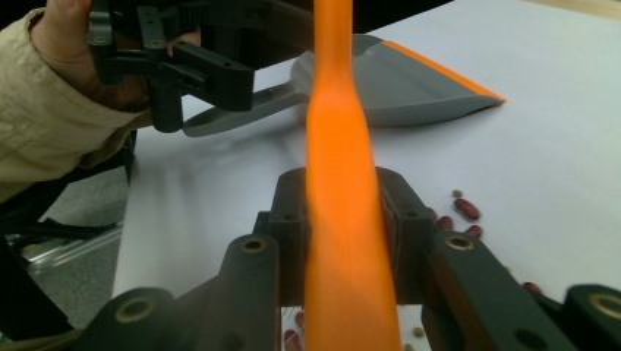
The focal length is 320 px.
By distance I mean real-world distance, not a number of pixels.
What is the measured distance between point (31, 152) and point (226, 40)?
6.58 inches

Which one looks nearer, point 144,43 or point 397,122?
point 144,43

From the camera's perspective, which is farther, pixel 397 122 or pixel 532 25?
pixel 532 25

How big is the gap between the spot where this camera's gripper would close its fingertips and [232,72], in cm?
7.1

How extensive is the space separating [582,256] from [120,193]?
1631 millimetres

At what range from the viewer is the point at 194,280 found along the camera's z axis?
199mm

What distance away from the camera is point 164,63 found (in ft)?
0.48

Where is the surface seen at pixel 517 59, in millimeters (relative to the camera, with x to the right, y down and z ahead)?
(200, -112, 304)

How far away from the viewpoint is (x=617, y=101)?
0.23 meters

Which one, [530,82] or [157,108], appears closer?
[157,108]

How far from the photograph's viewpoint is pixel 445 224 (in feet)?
0.61

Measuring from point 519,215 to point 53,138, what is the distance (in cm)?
31.4

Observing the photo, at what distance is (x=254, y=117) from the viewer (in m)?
0.28

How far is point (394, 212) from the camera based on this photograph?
0.07 meters

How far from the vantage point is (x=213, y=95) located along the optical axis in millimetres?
148

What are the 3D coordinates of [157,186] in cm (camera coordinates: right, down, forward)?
(-13.5, 1.0, 28.1)

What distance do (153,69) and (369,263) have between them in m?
0.13

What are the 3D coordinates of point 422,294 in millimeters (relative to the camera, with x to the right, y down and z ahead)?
(26, 28, 74)

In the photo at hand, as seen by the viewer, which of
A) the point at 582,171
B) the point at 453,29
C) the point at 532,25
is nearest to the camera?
the point at 582,171

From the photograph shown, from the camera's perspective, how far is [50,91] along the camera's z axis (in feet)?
0.66

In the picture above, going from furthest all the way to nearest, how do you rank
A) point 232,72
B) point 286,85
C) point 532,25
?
point 532,25, point 286,85, point 232,72

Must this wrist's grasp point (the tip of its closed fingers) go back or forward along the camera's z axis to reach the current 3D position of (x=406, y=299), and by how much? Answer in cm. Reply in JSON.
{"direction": "back", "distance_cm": 3.6}

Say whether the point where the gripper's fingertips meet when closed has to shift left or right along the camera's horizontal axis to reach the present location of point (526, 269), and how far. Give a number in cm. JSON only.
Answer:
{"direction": "right", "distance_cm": 10.0}

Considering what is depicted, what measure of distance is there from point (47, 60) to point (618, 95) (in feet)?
1.30

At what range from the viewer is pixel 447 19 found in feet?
1.34

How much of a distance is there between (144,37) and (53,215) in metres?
1.71

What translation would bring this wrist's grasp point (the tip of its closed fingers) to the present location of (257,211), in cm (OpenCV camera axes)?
(-4.7, 2.0, 11.9)
